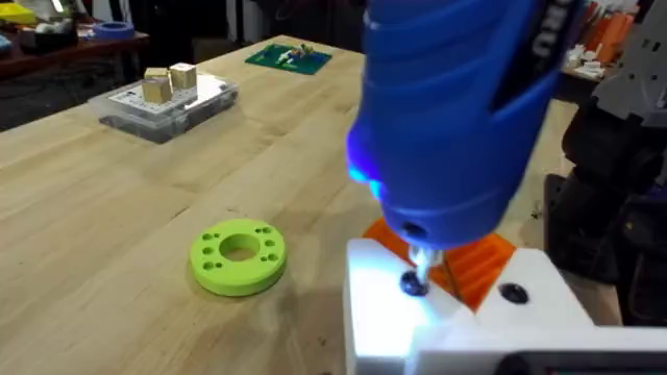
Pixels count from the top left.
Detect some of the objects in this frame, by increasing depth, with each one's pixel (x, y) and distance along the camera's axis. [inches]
lime green plastic disc: [239, 256]; 14.6 in
clear plastic box: [124, 108]; 21.5 in
wooden cube: [158, 91]; 21.6 in
wooden cube: [150, 72]; 22.6 in
wooden cube: [182, 75]; 23.7 in
green board: [311, 64]; 34.4 in
blue tape roll: [105, 30]; 48.0 in

